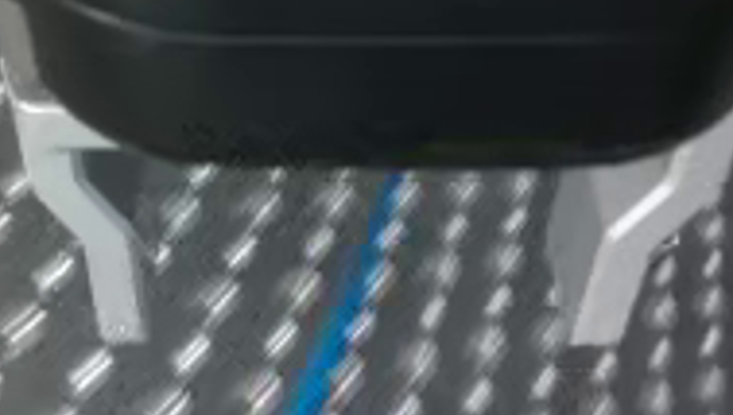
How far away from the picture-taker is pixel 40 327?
0.193 m

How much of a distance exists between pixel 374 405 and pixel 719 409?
96 mm

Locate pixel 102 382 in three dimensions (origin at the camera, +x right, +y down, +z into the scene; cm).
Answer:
(-4.4, 2.9, 19.3)

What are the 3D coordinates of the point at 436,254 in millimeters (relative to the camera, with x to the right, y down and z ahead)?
(15, 10, 259)

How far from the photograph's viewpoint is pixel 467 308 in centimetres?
25.4

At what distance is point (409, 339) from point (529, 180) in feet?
0.239

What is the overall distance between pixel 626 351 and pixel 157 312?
0.381 feet

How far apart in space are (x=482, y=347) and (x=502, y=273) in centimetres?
2.5

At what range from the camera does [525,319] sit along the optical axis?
26.1 centimetres

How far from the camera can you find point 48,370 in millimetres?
189

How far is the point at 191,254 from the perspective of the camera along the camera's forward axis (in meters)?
0.222

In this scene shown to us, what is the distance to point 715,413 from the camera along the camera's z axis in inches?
10.81

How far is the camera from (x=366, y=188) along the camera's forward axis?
26.0 cm

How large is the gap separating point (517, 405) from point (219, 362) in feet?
0.222

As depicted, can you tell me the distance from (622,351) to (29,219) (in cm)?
13.8

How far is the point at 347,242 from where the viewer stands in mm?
246

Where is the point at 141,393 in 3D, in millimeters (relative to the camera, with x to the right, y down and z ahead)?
(-38, 32, 196)

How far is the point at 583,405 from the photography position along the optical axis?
0.253m
